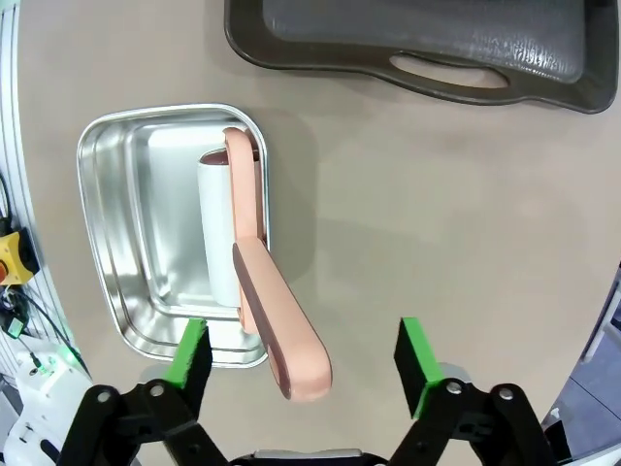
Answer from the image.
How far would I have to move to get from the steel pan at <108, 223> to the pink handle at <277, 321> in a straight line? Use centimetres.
17.1

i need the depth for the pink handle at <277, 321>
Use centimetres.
12.9

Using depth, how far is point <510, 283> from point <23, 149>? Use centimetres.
46.3

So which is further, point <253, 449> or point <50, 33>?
point <253, 449>

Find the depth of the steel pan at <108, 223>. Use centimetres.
22.6

